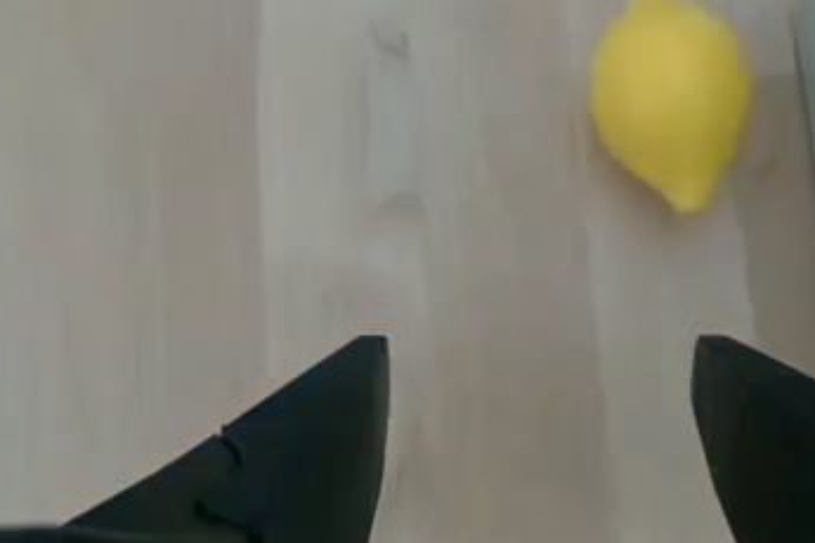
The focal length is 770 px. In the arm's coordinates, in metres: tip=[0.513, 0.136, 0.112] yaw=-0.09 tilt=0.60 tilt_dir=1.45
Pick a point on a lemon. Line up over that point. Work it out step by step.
Lemon: at (672, 100)
Going straight down, the gripper lands at: (508, 408)
Error right in the image ≈ 0.039 m
Error up in the image ≈ 0.075 m
Image right, in the arm's axes = (cos(yaw), sin(yaw)) = (cos(-0.09), sin(-0.09)) = (0.996, -0.090)
Image up, in the arm's axes = (-sin(yaw), cos(yaw)) = (0.090, 0.996)
Move = error right × image right + error up × image up = 0.039 × (0.996, -0.090) + 0.075 × (0.090, 0.996) = (0.046, 0.071) m
Target = tip + move = (0.513, 0.136) + (0.046, 0.071) = (0.559, 0.207) m
Length of the move = √(0.046² + 0.071²) = 0.085 m
Lined up already (within 0.02 m)? 0.085 ≥ 0.02, so no
